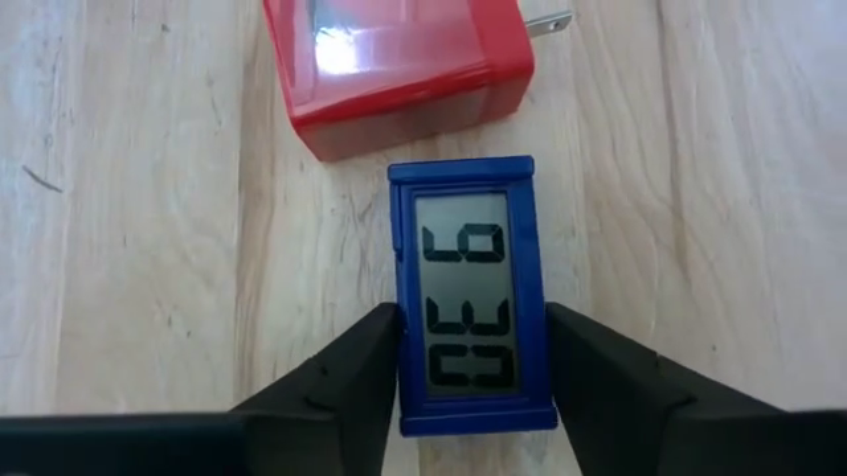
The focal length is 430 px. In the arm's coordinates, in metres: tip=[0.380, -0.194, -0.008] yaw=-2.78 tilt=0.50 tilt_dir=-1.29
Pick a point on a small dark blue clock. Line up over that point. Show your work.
Small dark blue clock: at (466, 291)
Going straight down, the gripper lands at: (466, 317)
Error right in the picture ≈ -0.002 m
Error up in the picture ≈ 0.007 m
Picture right, in the arm's axes = (cos(yaw), sin(yaw)) = (cos(-2.78), sin(-2.78)) = (-0.935, -0.354)
Picture up, in the arm's axes = (-sin(yaw), cos(yaw)) = (0.354, -0.935)
Move = error right × picture right + error up × picture up = -0.002 × (-0.935, -0.354) + 0.007 × (0.354, -0.935) = (0.004, -0.006) m
Target = tip + move = (0.380, -0.194) + (0.004, -0.006) = (0.384, -0.200) m
Length of the move = √(0.004² + (-0.006)²) = 0.007 m
Lined up before the move (within 0.02 m)? 0.007 < 0.02, so yes
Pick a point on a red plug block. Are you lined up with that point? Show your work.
Red plug block: at (396, 60)
Going straight down, the gripper lands at: (466, 317)
Error right in the picture ≈ -0.018 m
Error up in the picture ≈ 0.059 m
Picture right, in the arm's axes = (cos(yaw), sin(yaw)) = (cos(-2.78), sin(-2.78)) = (-0.935, -0.354)
Picture up, in the arm's axes = (-sin(yaw), cos(yaw)) = (0.354, -0.935)
Move = error right × picture right + error up × picture up = -0.018 × (-0.935, -0.354) + 0.059 × (0.354, -0.935) = (0.038, -0.049) m
Target = tip + move = (0.380, -0.194) + (0.038, -0.049) = (0.418, -0.243) m
Length of the move = √(0.038² + (-0.049)²) = 0.062 m
Lined up (within 0.02 m)? 0.062 ≥ 0.02, so no
